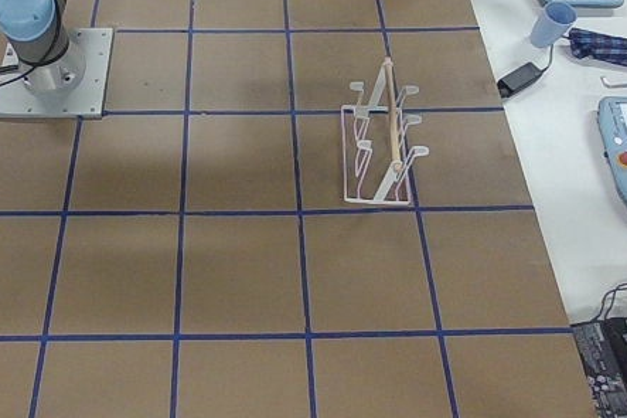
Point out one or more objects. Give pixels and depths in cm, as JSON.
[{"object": "white wire cup rack", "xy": [377, 157], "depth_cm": 111.8}, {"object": "black power adapter", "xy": [530, 72], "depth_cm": 129.9}, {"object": "blue cup on desk", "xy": [558, 17], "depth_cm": 131.2}]
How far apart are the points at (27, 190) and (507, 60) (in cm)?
120.2
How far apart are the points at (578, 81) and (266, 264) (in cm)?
93.6
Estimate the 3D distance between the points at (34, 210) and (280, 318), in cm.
53.7
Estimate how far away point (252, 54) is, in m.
1.262
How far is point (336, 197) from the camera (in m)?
1.074
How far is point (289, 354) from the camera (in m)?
0.927
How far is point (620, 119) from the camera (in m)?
1.208
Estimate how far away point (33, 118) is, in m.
1.174
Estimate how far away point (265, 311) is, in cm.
96.6
